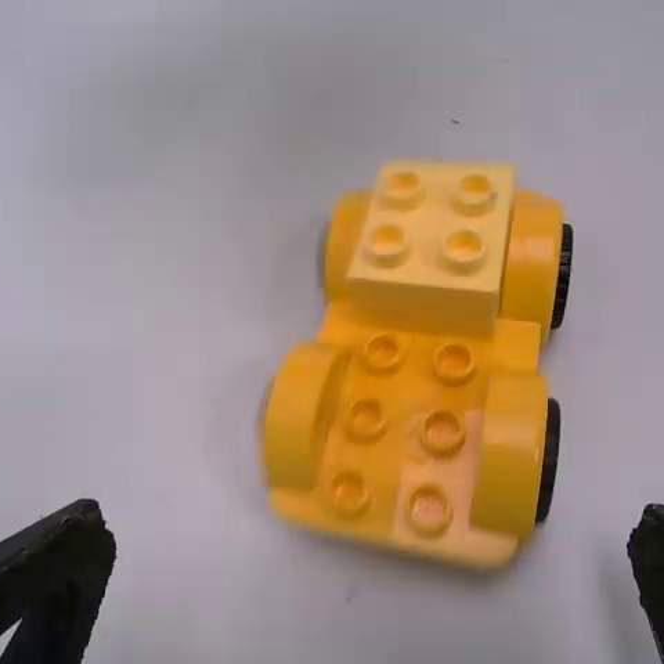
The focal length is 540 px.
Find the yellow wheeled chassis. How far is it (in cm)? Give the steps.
Pixel: (396, 401)
Edge pixels: (390, 547), (462, 162)
Size in pixels = sqrt((462 - 390)**2 + (547 - 162)**2) = 392 px
True size ~ 8.8 cm
Distance from the camera = focal length * true size / size in pixels = 540 * 8.8 / 392 = 12.1 cm
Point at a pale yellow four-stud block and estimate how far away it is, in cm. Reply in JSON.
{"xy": [426, 226], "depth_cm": 12.1}
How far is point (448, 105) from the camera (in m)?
0.201
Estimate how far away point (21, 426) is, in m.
0.157
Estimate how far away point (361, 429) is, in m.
0.113
